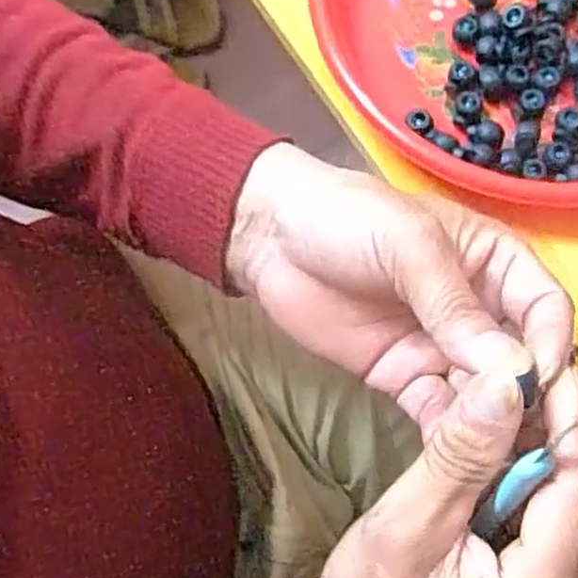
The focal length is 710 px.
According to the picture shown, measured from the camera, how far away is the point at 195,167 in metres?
0.314

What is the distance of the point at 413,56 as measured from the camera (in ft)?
1.368

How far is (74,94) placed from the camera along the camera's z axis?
32.1cm

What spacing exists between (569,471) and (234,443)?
0.233 meters

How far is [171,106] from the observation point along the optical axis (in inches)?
12.43

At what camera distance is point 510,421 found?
0.204 metres

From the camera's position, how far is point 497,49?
397mm

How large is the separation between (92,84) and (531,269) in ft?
0.622

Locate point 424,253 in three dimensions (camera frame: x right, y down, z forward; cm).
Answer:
(4.5, -1.1, 23.9)

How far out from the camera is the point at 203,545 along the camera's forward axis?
0.378 metres

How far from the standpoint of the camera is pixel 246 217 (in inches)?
11.60

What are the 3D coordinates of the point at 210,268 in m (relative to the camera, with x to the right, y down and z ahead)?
(-0.032, -0.007, 0.329)

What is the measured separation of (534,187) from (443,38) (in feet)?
0.374

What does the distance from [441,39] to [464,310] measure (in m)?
0.239

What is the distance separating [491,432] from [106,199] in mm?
195

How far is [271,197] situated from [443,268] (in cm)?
7.7

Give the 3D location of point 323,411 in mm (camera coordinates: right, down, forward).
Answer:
(21, 74, 423)

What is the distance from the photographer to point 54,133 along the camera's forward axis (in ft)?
1.063
